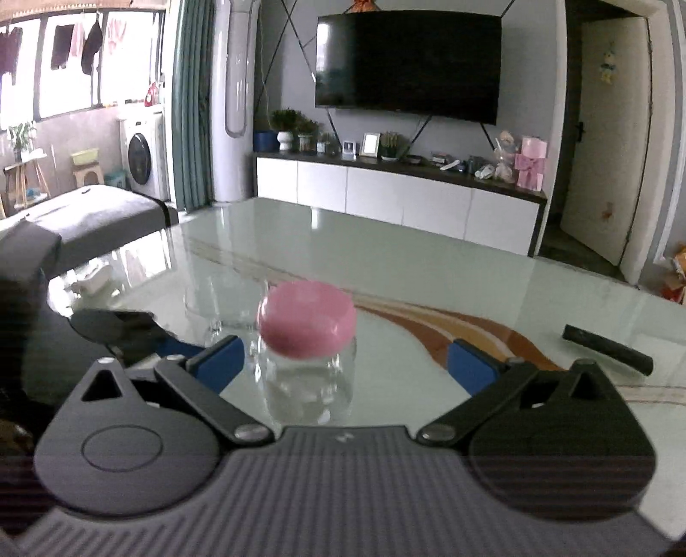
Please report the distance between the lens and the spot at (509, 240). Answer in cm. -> 171.0 cm
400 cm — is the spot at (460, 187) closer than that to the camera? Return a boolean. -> True
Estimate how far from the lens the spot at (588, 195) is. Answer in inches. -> 76.0 in
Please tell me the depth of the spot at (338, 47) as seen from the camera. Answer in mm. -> 1901 mm
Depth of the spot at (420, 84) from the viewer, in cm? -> 179.9 cm
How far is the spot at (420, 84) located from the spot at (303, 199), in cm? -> 116.0 cm
